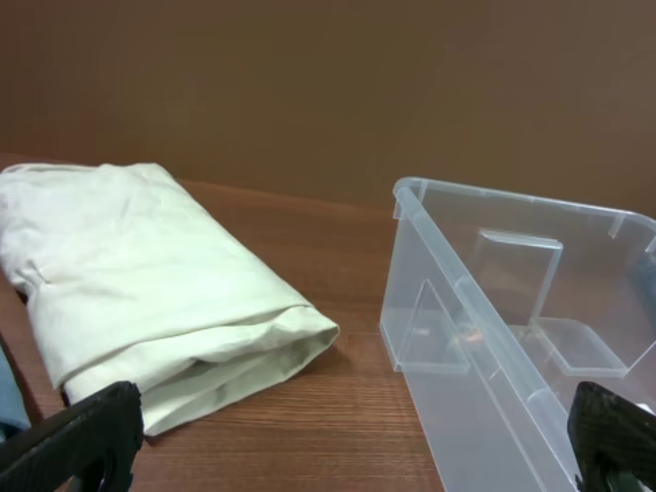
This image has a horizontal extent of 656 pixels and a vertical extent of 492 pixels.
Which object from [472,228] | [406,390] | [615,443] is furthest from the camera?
[472,228]

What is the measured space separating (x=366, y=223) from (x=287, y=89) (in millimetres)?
196

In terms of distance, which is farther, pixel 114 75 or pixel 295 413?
pixel 114 75

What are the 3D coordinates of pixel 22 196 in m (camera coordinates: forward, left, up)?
(0.397, 0.261, 0.043)

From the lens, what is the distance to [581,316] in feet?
1.469

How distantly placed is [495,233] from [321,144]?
0.275 meters

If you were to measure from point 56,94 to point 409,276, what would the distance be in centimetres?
47.2

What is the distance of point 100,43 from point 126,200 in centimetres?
21.2

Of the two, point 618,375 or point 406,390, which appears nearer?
point 406,390

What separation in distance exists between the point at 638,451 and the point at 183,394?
0.862ft

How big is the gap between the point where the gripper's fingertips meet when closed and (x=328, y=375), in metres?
0.257

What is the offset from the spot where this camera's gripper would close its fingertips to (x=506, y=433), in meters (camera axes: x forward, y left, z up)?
(0.100, -0.075, -0.051)

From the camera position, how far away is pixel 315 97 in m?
0.551

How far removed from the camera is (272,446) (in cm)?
28.1

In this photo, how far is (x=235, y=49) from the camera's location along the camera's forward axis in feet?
1.701

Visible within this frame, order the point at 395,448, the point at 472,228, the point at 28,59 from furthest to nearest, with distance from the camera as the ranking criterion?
the point at 28,59 > the point at 472,228 > the point at 395,448

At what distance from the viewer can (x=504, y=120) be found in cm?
57.8

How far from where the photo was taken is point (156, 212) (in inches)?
16.52

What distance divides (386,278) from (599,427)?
1.311 ft

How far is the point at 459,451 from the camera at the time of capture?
0.249 m

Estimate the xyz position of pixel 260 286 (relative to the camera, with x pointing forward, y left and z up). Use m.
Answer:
(0.353, 0.052, -0.032)

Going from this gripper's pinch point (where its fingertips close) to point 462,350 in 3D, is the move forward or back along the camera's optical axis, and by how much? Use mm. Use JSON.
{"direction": "forward", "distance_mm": 144}

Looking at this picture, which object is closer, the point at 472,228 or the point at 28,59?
the point at 472,228

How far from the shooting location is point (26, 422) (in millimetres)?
228

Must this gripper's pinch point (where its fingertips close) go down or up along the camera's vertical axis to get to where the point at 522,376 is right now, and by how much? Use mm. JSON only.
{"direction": "down", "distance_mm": 22}

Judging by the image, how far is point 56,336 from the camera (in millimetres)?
291

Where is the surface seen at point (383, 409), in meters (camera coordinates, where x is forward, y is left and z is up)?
(0.323, -0.041, -0.120)
